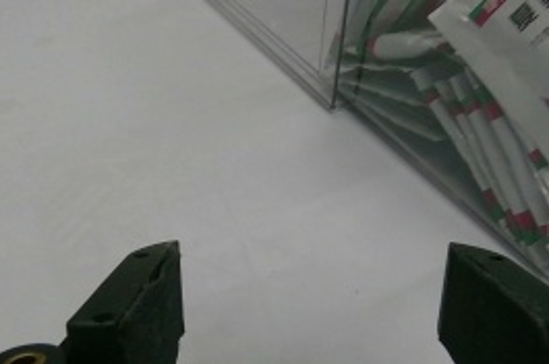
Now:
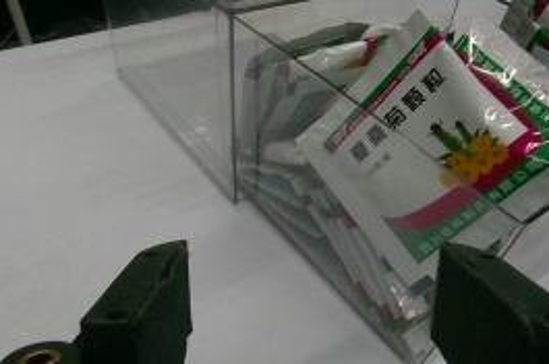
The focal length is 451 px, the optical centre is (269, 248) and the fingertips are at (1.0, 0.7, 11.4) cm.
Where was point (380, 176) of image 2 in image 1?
[548, 45]
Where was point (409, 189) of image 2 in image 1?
out of view
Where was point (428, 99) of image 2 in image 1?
out of view
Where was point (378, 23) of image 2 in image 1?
out of view
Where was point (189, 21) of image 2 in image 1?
out of view
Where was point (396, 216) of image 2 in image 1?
out of view
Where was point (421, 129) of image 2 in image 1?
out of view
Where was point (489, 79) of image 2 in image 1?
out of view
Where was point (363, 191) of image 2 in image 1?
[520, 68]
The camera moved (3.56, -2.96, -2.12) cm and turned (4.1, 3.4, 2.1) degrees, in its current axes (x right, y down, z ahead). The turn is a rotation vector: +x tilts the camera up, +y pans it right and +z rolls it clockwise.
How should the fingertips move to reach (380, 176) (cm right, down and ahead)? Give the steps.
In image 1: (548, 45)
Lens distortion: small
Without the rotation = (548, 45) rotated by (-4.1, -3.4, -2.1) degrees = (498, 80)
Shift in x = 498 - 380 = 118 px
Pixels from centre = 498 - 269 = 229 px
Depth = (focal length · move right - pixels from centre · move ahead) / shift = (451 · 3.56 - 229 · (-2.12)) / 118 = (1605.56 - (-485.48)) / 118 = 2091.04 / 118 = 17.7 cm
Right of the camera = (x - centre x) · depth / focal length = (380 - 269) · 17.7 / 451 = 4.4 cm
Down from the camera = (y - centre y) · depth / focal length = (176 - 248) · 17.7 / 451 = -2.8 cm
From the fingertips = (right, down, depth) - fingertips = (4.4, -2.8, 17.7) - (1.0, 0.7, 11.4) = (3.4, -3.5, 6.3) cm
If I closed now, would that point be between the fingertips? no
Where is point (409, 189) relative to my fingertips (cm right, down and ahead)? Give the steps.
In image 1: out of view, so can't triangulate
Depth ≈ 16.1 cm
Right of the camera = (x - centre x) · depth / focal length = (409 - 269) · 16.1 / 451 = 5.0 cm
Down from the camera = (y - centre y) · depth / focal length = (189 - 248) · 16.1 / 451 = -2.1 cm
From the fingertips = (right, down, depth) - fingertips = (5.0, -2.1, 16.1) - (1.0, 0.7, 11.4) = (4.0, -2.8, 4.7) cm
If I closed now, would that point be between the fingertips? no
